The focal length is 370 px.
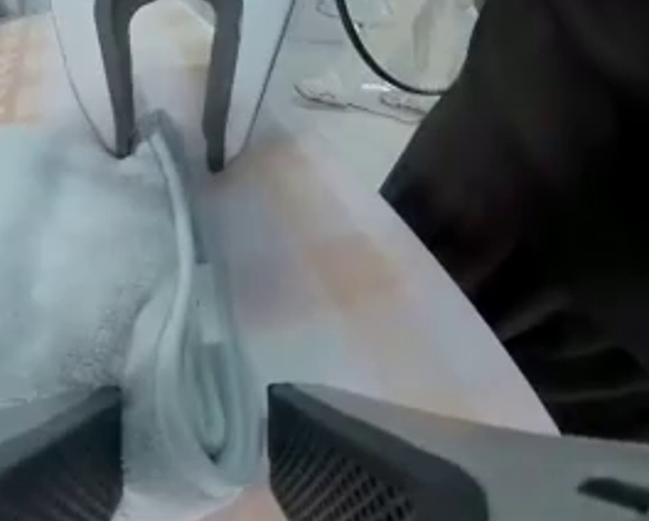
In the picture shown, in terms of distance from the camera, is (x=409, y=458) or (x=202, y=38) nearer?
(x=409, y=458)

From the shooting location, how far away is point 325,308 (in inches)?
6.07

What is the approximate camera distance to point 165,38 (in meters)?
0.264

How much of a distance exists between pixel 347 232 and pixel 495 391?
0.092 meters

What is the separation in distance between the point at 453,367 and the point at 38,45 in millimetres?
378

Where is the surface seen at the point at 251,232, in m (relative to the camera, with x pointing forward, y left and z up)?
(0.167, 0.032, 0.013)

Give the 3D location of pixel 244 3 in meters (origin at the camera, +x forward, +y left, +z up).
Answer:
(0.133, 0.027, 0.108)

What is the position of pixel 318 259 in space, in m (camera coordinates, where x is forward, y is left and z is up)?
(0.167, 0.003, 0.000)

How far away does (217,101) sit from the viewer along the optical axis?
152mm

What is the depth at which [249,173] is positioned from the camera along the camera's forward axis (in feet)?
0.618

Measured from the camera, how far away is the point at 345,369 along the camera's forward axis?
0.462 ft

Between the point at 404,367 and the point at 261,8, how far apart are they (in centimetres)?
15.7

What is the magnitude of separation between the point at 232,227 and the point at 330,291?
0.171 feet

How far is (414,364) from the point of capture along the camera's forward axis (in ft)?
0.490

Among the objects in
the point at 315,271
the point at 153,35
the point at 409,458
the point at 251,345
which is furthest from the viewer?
the point at 153,35

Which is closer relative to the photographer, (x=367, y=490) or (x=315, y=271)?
(x=367, y=490)

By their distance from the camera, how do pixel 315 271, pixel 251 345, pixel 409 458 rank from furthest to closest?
pixel 315 271
pixel 251 345
pixel 409 458

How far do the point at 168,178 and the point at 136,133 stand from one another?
32 millimetres

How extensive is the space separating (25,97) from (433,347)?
0.286 metres

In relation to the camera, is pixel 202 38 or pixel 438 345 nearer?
pixel 438 345

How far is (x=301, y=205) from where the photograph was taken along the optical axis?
18.4 centimetres

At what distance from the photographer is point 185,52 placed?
0.252m

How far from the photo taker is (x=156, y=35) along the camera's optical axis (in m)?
0.265
